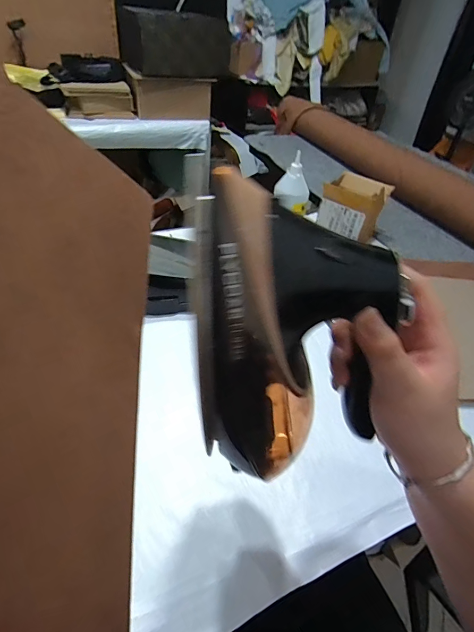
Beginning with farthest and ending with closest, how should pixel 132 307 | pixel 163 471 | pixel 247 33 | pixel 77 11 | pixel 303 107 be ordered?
pixel 247 33 > pixel 77 11 > pixel 303 107 > pixel 163 471 > pixel 132 307

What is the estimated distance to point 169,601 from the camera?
0.353 meters

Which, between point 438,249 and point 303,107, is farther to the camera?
point 303,107

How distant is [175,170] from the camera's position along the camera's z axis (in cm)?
187.3

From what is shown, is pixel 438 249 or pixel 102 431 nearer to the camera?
pixel 102 431

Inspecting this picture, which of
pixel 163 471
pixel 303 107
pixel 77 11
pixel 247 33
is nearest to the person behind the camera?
pixel 163 471

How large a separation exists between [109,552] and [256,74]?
2.474 meters

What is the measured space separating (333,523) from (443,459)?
0.710 feet

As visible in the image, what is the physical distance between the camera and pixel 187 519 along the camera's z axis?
1.336ft

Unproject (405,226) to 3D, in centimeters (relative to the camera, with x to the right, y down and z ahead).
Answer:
(45.3, -24.0, 99.4)

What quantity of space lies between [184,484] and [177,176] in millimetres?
1748

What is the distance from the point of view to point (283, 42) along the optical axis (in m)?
2.054

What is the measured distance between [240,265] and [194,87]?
5.414ft

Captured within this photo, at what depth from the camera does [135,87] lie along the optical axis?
1.488 meters

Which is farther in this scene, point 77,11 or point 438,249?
point 77,11

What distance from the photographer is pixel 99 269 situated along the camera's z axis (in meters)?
0.240

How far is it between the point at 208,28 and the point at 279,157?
0.596 meters

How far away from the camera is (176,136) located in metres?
1.628

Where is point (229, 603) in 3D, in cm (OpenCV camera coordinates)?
(-0.7, 26.9, 34.7)

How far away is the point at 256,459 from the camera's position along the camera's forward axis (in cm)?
26.6

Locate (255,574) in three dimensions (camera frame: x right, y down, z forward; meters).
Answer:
(0.019, 0.256, 0.367)

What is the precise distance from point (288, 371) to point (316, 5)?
250.1 centimetres

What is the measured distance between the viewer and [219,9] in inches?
78.90
